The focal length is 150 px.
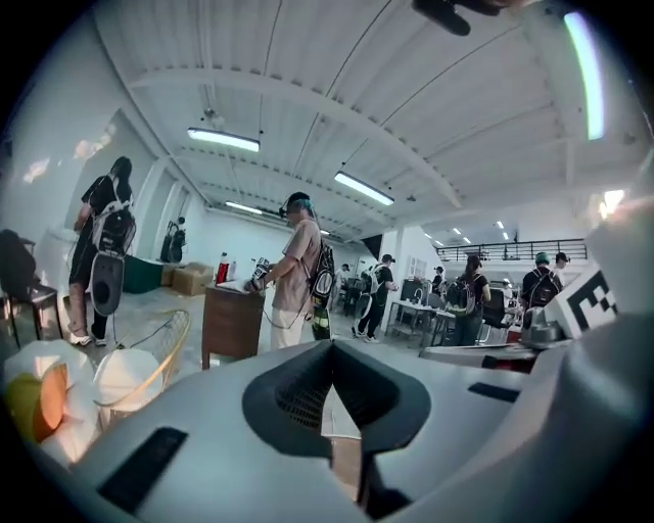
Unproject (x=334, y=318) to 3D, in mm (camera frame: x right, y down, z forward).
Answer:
(167, 1357, 3564)

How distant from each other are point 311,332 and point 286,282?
176.1 cm

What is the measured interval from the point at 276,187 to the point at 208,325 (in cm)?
328.5

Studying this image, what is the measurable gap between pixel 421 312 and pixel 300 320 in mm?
2590

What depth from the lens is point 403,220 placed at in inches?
134.53

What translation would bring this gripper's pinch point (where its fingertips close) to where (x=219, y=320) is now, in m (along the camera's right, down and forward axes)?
(-0.831, 0.390, 0.874)

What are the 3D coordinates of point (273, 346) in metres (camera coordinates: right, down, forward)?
(-0.381, 0.597, 0.966)

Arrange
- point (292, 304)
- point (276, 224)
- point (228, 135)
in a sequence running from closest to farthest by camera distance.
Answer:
1. point (292, 304)
2. point (228, 135)
3. point (276, 224)

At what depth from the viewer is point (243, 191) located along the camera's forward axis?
3729 millimetres

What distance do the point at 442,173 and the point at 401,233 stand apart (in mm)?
1883

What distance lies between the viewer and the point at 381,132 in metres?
1.405

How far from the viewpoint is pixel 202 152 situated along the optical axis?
2.165 metres

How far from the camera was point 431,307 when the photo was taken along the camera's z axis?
251.9 centimetres

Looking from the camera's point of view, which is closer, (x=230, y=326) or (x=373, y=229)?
(x=230, y=326)

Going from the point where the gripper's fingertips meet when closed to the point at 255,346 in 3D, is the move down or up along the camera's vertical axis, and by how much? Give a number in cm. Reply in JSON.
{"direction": "down", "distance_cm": 63.5}

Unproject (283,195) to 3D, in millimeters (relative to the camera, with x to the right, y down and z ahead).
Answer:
(-1134, -1709, 3690)

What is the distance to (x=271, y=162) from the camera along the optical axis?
250.1 cm

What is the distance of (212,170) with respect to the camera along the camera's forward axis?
2.732 m

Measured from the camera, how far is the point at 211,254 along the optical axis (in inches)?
155.10

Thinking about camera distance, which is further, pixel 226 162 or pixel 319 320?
pixel 226 162

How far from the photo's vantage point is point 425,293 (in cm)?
275.4

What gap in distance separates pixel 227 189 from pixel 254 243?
1.766 m

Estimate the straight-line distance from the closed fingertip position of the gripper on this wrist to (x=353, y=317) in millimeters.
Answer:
4144

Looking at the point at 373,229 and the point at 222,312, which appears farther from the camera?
the point at 373,229

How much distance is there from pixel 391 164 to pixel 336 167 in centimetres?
90.6

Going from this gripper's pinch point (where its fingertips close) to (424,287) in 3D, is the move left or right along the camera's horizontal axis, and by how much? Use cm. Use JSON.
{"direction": "right", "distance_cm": 196.0}

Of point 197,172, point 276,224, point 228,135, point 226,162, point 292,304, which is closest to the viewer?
point 292,304
